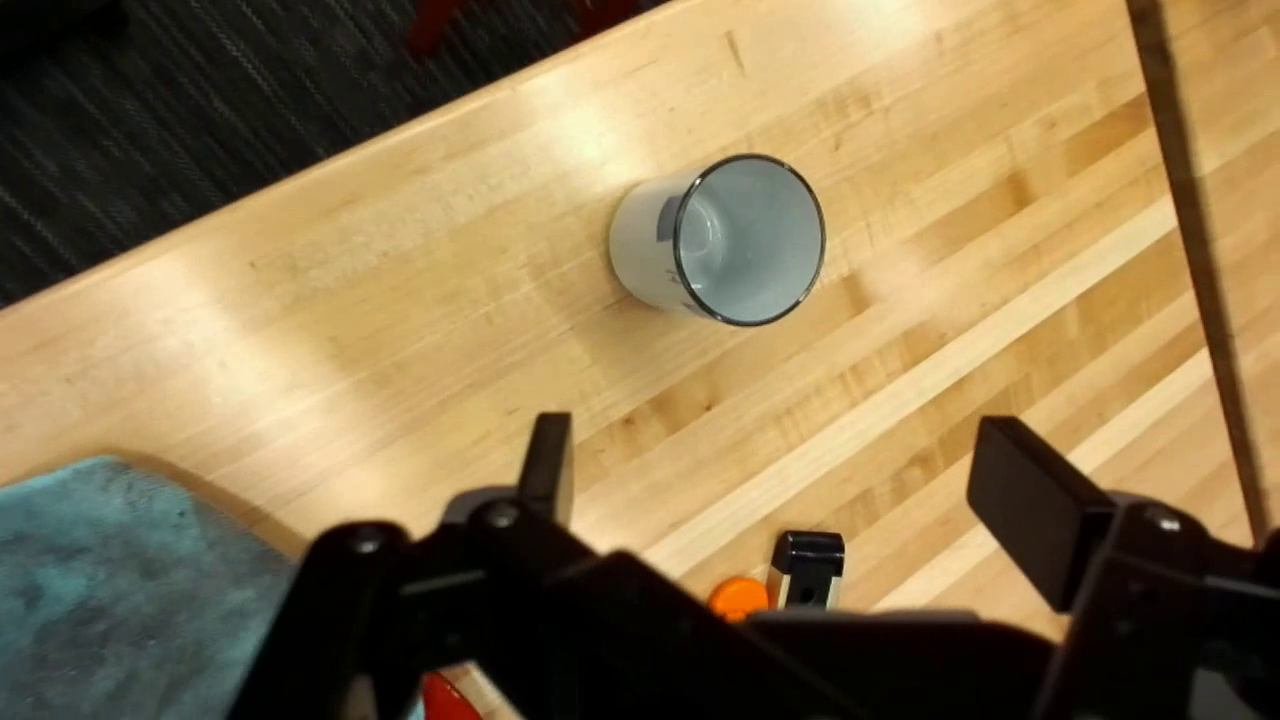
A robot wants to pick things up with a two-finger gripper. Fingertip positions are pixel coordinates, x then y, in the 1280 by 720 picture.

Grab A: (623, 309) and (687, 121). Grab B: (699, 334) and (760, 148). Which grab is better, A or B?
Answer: B

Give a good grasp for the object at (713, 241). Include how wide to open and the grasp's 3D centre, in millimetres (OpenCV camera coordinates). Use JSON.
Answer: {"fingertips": [[719, 138], [726, 341]], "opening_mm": 90, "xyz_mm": [37, -53, 328]}

